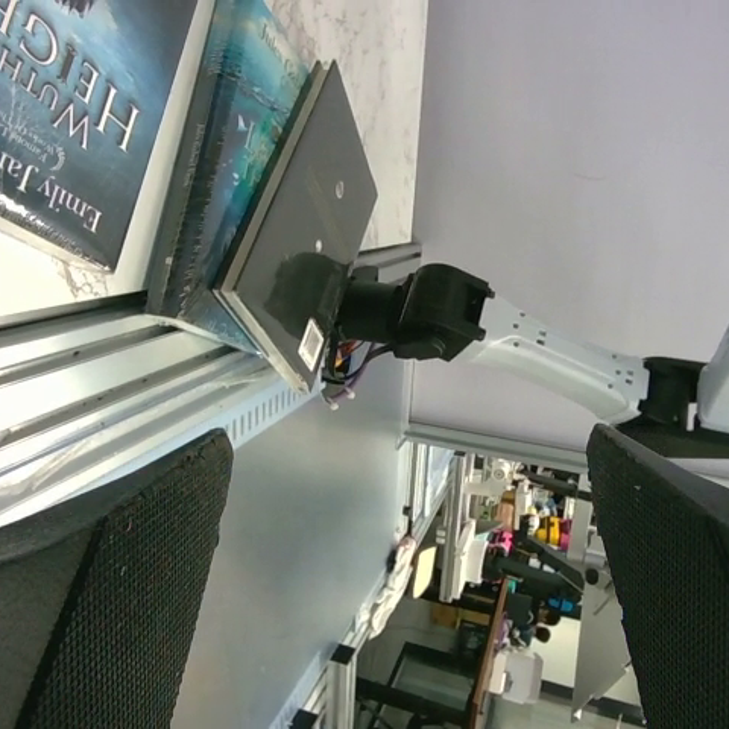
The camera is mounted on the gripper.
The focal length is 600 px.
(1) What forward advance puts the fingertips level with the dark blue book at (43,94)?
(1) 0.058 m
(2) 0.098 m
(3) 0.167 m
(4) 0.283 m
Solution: (3) 0.167 m
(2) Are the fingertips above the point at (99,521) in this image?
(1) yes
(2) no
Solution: (1) yes
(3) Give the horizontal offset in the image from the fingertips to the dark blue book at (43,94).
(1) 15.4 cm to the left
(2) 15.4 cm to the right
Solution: (1) 15.4 cm to the left
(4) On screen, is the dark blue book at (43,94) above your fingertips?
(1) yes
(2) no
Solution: (1) yes
